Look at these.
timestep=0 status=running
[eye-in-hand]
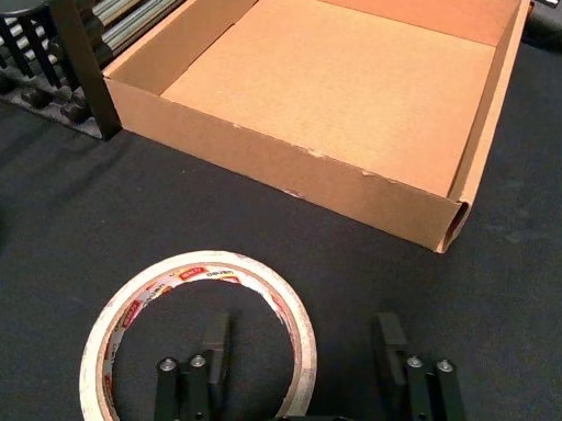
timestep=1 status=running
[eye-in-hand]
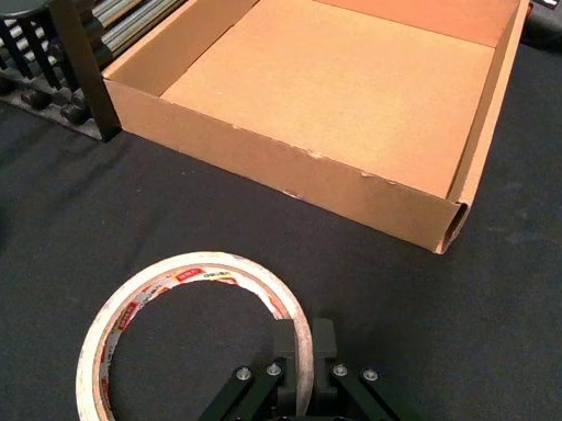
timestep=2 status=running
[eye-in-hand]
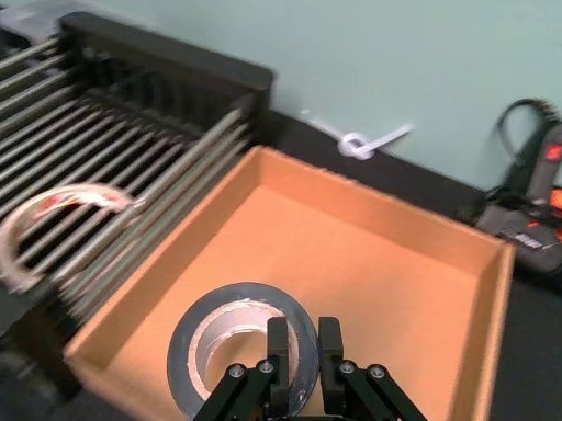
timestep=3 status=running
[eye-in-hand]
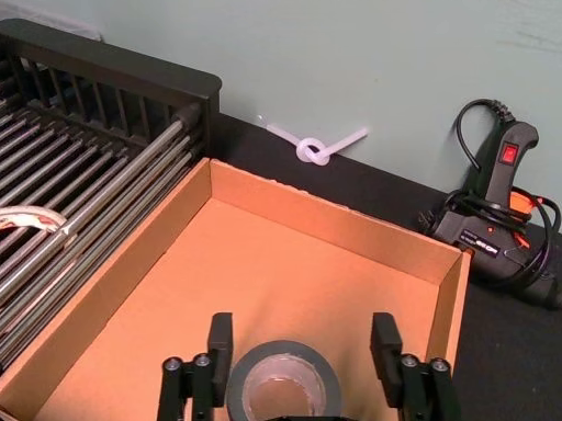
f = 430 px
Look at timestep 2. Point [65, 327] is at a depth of 219 millimetres.
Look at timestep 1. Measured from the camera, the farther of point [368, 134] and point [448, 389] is point [368, 134].
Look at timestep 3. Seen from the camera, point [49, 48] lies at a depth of 341 millimetres.
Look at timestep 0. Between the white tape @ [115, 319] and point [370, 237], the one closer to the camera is the white tape @ [115, 319].
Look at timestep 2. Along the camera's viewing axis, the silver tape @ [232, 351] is 267 millimetres out.
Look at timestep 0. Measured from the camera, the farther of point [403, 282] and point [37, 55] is point [37, 55].
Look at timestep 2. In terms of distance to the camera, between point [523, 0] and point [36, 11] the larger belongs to point [36, 11].
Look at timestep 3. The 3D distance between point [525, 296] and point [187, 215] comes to 247 millimetres.
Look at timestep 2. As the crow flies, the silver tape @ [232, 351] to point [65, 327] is 96 millimetres.
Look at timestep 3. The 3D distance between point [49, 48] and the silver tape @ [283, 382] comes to 307 millimetres.
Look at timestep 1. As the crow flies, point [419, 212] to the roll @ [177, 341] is 120 millimetres.
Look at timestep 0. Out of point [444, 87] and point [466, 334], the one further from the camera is point [444, 87].
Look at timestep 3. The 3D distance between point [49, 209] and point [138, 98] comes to 118 millimetres.
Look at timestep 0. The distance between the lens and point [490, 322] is 188 millimetres.
